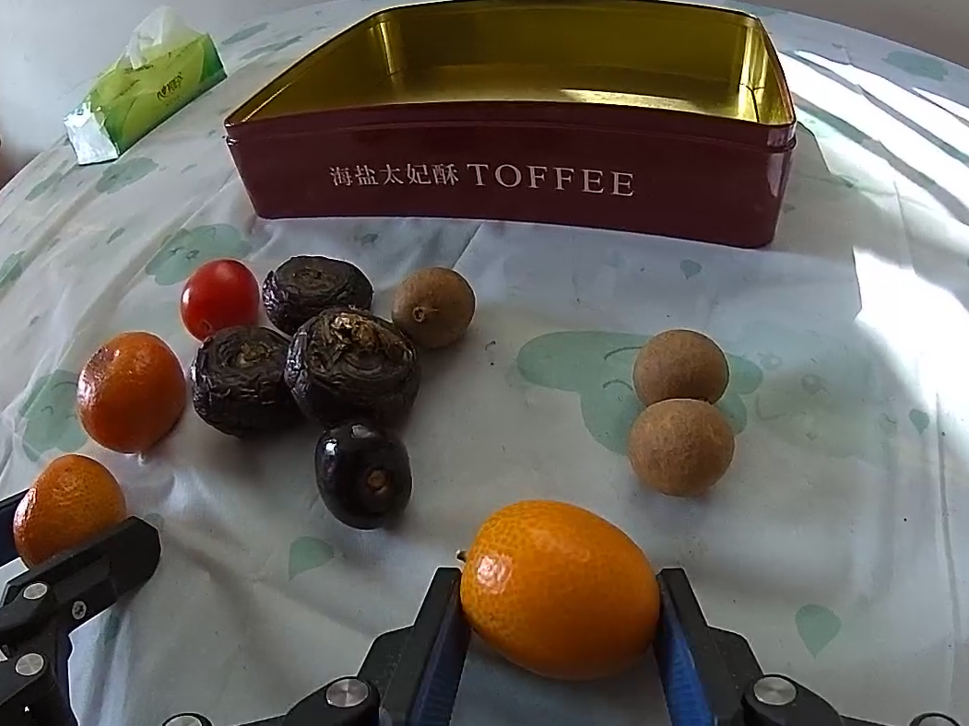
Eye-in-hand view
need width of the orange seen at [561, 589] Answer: about 3.9 cm
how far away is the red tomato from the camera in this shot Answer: about 16.4 cm
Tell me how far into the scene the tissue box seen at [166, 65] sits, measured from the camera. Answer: about 31.4 cm
